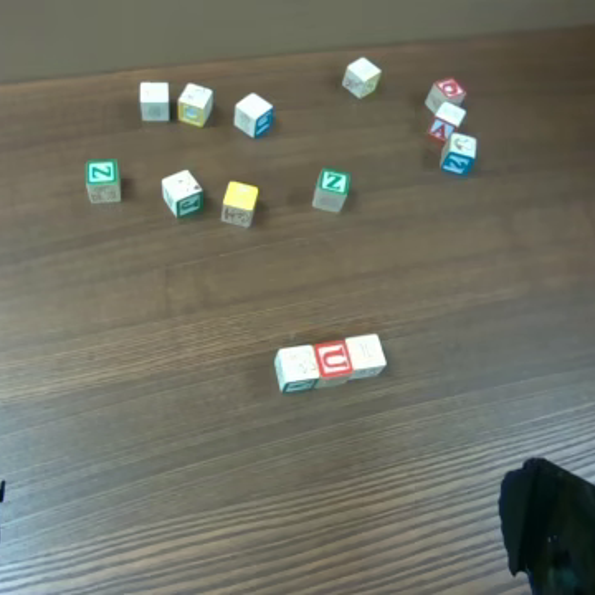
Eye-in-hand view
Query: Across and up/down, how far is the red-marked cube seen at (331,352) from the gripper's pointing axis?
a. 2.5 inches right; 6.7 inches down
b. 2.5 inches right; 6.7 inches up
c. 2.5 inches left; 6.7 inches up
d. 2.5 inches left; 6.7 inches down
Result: a
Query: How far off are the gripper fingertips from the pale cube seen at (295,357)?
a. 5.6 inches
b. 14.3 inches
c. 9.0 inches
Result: b
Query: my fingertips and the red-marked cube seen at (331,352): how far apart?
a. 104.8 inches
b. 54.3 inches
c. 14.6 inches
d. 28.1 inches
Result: c
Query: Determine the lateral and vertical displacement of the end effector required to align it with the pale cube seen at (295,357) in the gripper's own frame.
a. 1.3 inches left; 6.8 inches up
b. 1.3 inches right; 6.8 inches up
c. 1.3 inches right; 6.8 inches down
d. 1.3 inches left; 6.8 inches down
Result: c
